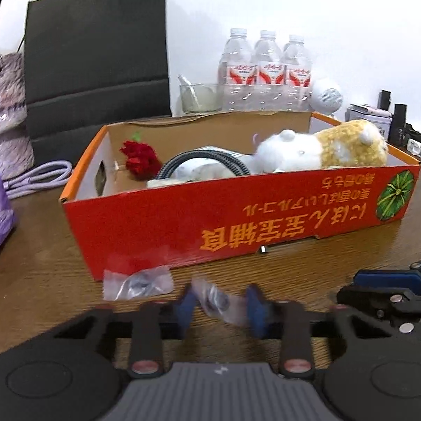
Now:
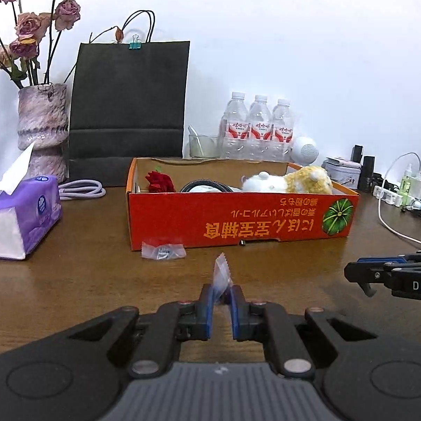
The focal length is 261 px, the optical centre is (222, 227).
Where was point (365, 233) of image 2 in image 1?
[419, 210]
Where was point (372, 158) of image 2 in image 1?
[404, 106]
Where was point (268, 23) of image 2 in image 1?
out of view
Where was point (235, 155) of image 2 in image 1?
[241, 105]
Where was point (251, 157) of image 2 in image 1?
[262, 107]
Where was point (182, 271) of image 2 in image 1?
hidden
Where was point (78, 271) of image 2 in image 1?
[24, 327]
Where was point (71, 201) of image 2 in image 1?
[35, 195]
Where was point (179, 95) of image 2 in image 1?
[160, 37]
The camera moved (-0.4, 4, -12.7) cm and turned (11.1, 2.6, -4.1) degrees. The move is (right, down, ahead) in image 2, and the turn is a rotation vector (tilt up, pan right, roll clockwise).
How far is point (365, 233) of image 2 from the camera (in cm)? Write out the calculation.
Match in image 1: (419, 210)
Lens distortion: too large to triangulate
Estimated depth ≈ 40.9 cm
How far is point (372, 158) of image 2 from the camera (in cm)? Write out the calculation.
Match in image 1: (404, 106)
Lens distortion: too large to triangulate
Estimated depth ≈ 67.6 cm
